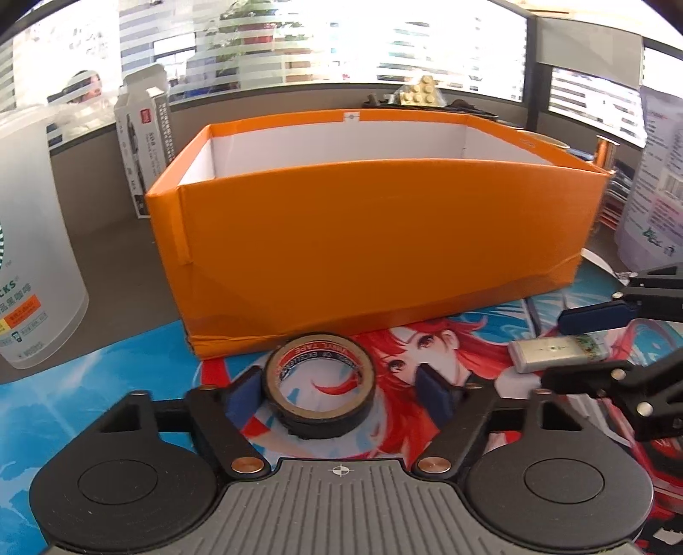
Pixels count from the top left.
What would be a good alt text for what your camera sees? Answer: A robot gripper reaches toward a roll of black tape in front of an orange box on a colourful illustrated mat.
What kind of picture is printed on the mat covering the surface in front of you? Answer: An anime-style character with red hair
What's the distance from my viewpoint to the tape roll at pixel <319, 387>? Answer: 16.1 cm
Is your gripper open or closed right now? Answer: Open
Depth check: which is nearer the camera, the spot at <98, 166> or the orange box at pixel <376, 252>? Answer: the orange box at pixel <376, 252>
